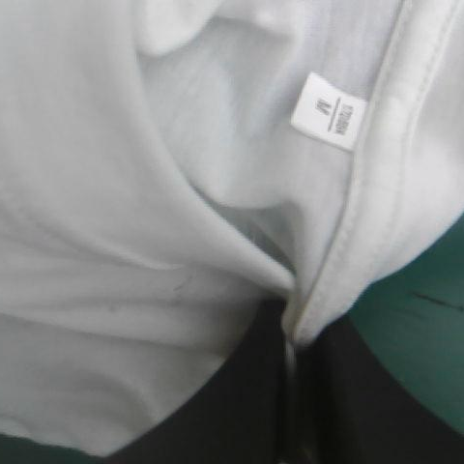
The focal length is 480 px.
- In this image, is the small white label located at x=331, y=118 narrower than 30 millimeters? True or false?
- True
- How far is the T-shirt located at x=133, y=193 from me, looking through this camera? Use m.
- 0.090 meters
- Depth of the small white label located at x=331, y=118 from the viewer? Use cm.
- 9.1 centimeters
